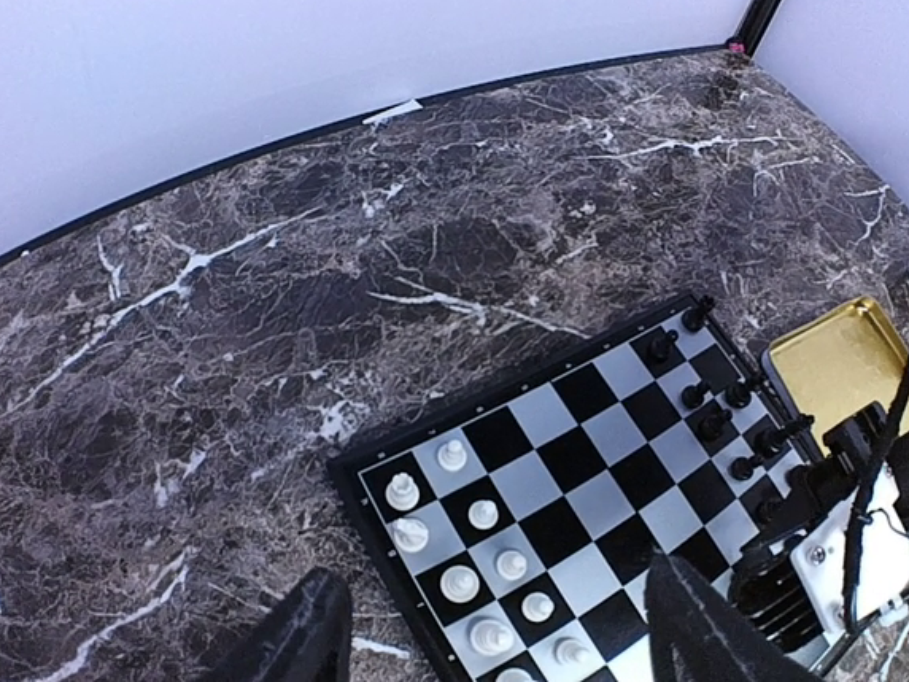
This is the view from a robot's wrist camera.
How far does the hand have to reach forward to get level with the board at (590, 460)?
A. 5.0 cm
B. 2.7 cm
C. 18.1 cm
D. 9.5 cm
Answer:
C. 18.1 cm
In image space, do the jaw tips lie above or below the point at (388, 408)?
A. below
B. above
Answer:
A. below
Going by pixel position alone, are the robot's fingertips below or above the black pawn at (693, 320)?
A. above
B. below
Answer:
B. below
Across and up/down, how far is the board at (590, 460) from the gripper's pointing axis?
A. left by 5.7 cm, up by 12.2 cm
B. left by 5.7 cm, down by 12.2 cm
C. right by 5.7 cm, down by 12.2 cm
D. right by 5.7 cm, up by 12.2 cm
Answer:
C. right by 5.7 cm, down by 12.2 cm
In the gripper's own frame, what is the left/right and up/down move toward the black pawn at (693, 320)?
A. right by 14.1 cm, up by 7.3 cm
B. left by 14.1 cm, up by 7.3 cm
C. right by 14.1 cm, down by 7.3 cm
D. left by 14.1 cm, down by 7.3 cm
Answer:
C. right by 14.1 cm, down by 7.3 cm
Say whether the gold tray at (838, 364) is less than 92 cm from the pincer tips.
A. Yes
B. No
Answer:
A. Yes
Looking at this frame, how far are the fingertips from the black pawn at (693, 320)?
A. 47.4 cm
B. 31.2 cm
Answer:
B. 31.2 cm
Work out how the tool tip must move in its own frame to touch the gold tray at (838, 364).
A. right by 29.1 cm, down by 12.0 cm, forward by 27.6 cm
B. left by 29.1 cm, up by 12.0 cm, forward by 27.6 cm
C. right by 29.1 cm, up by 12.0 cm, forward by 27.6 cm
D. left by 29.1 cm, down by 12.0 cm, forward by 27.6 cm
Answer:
A. right by 29.1 cm, down by 12.0 cm, forward by 27.6 cm
